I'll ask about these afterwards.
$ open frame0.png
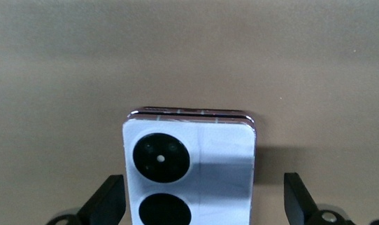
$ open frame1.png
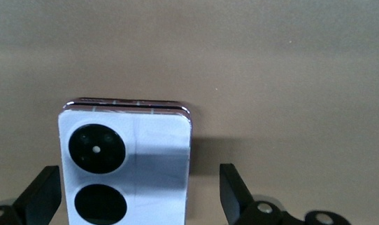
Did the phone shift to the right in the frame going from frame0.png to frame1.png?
No.
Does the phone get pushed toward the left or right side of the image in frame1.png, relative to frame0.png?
Left.
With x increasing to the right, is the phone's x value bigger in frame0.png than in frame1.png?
Yes.
